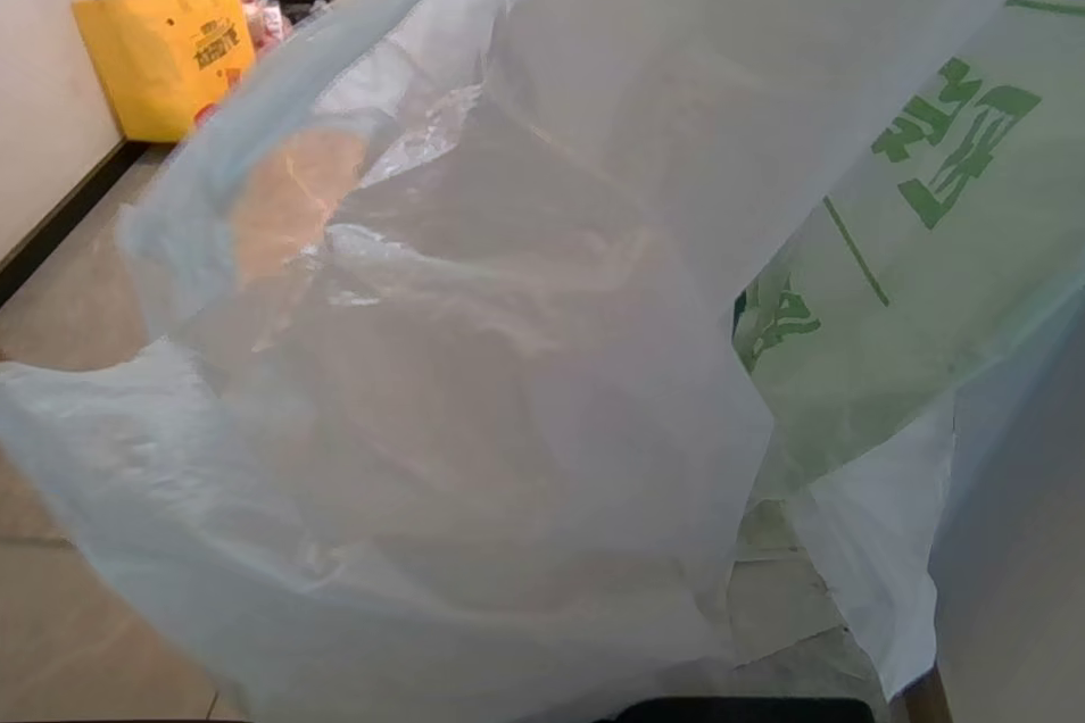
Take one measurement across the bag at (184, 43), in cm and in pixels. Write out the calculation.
True span ≈ 29.9 cm
Edge pixels: (100, 78), (243, 20)
Span in the image = √((243 − 100)² + (78 − 20)²) = 154 px
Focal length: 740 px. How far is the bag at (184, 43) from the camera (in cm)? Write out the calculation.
Distance = focal length × true span ÷ span in the image = 740 × 29.9 ÷ 154 = 143.7 cm
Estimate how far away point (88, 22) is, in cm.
130.7
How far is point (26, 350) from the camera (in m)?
1.10
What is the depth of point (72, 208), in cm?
131.3
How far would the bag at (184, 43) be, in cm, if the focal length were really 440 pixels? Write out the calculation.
Distance = focal length × true span ÷ span in the image = 440 × 29.9 ÷ 154 = 85.4 cm
